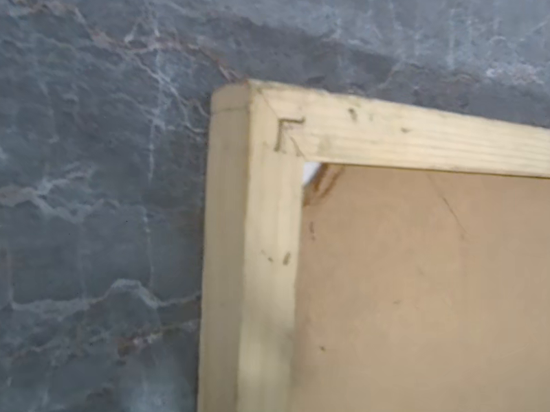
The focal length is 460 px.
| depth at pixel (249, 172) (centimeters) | 9.4 |
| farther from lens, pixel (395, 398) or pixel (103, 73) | pixel (395, 398) |
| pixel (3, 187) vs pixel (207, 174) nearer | pixel (3, 187) |
